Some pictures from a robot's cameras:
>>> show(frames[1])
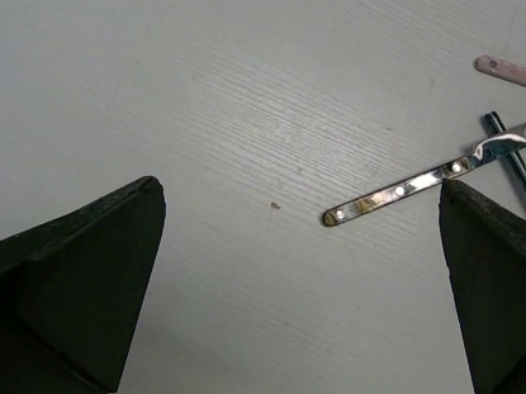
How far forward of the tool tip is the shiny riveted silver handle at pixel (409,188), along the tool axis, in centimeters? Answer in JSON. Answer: {"estimate_cm": 11.8}
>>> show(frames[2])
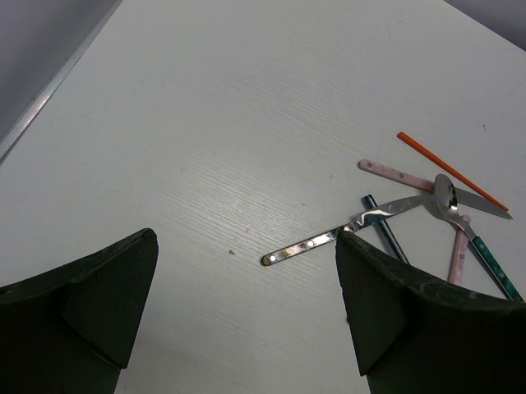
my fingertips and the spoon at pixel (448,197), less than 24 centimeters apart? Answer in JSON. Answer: {"estimate": false}
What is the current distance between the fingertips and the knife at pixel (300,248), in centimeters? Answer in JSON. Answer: {"estimate_cm": 22.7}
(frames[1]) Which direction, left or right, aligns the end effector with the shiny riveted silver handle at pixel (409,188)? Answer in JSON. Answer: {"estimate": "right"}
